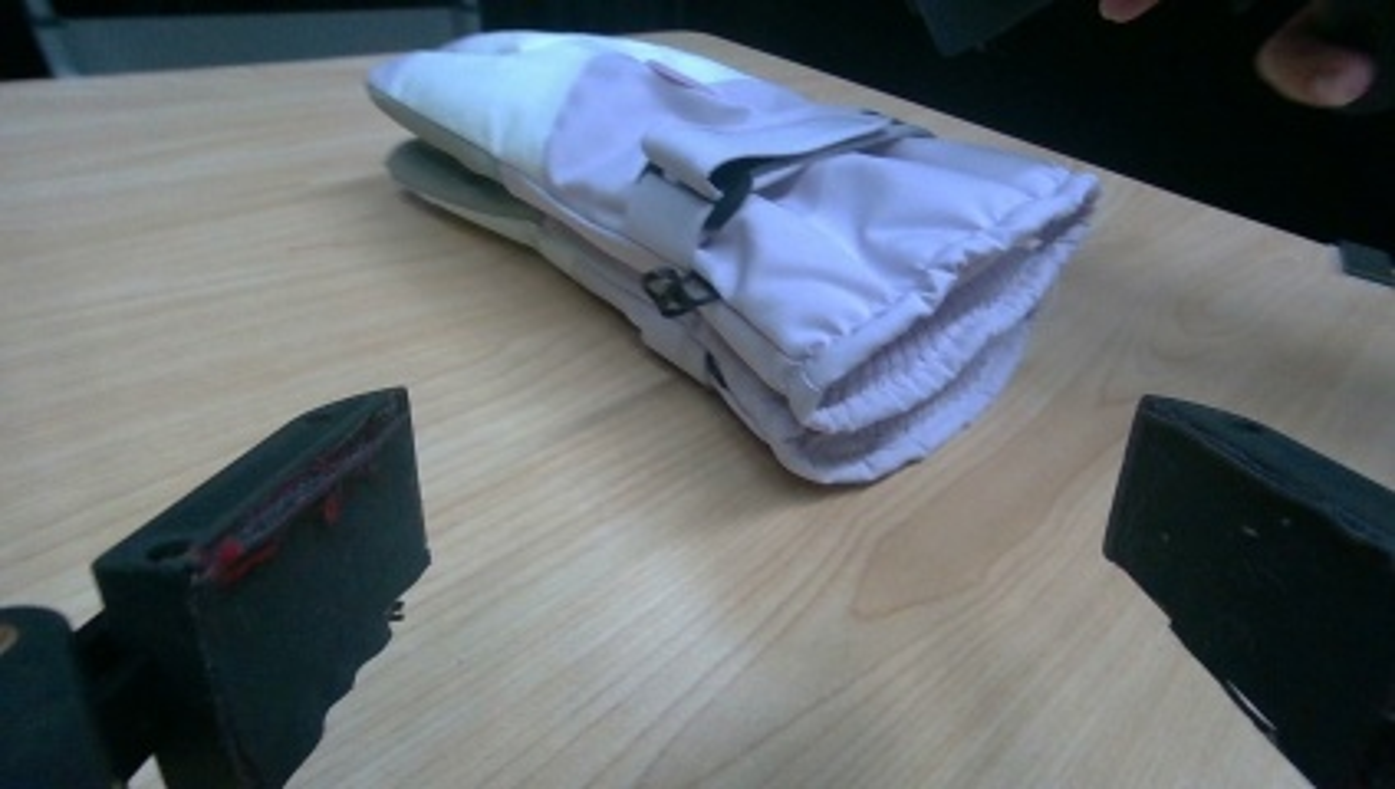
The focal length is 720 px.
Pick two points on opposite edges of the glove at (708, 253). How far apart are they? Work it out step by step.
True span ~ 24.6 cm
Edges: (393, 158), (1023, 349)
Apparent span = sqrt((1023 - 393)**2 + (349 - 158)**2) = 658 px
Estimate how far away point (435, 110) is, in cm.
23.6
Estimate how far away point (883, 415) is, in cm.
16.8
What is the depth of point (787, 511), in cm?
17.7
